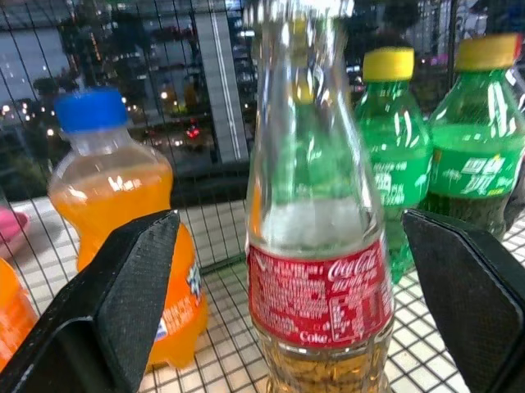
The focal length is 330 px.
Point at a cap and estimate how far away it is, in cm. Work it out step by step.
Position in the image: (97, 110)
Edges: (86, 91), (94, 130)
Span in pixels = sqrt((94 - 86)**2 + (130 - 91)**2) = 40 px
Physical span ~ 1.8 cm
Depth = focal length * physical span / span in pixels = 330 * 1.8 / 40 = 14.8 cm
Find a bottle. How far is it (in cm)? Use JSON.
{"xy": [389, 118], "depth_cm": 20.4}
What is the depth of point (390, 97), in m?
0.204
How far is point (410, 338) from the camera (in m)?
0.196
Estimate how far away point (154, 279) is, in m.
0.081
